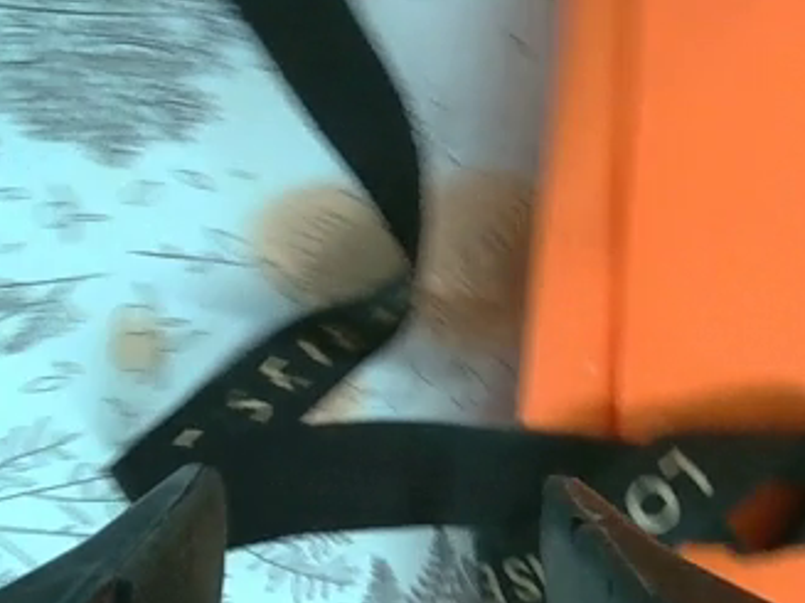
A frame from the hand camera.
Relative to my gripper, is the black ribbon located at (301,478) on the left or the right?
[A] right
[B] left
B
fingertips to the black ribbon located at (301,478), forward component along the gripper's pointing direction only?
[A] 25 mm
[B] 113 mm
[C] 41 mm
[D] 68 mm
C
